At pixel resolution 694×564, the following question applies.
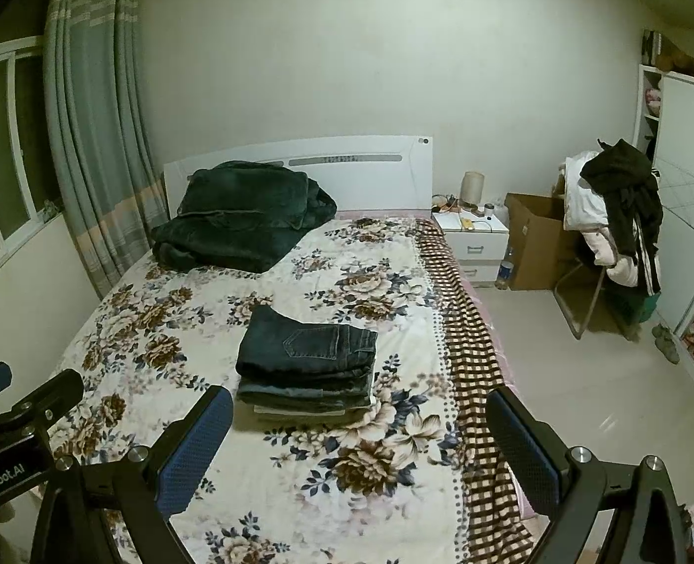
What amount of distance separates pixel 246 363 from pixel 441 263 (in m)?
0.983

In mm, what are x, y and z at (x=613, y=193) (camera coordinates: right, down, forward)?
(1467, -523, 1174)

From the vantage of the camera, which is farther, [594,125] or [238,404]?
[594,125]

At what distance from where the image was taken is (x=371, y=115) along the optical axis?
1.786 meters

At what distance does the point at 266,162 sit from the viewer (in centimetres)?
189.2

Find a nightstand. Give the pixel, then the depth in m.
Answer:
(472, 239), 1.821 m

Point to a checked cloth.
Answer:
(480, 361)

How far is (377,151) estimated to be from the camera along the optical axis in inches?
72.86

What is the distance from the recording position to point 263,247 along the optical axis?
143.0cm

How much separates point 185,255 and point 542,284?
231.6 cm

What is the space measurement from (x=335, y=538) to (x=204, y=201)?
163.6 cm

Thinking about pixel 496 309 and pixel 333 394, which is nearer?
pixel 333 394

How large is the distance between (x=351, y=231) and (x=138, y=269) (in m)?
1.239

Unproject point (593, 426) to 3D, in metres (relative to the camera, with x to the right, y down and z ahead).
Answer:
(1.242, 0.714, 1.051)

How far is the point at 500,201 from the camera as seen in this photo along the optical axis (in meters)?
2.060

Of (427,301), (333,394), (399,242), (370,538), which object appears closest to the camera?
(370,538)

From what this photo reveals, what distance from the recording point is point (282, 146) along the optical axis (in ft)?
6.061

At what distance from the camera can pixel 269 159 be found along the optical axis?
1.886 m

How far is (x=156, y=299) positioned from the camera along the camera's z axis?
1208mm
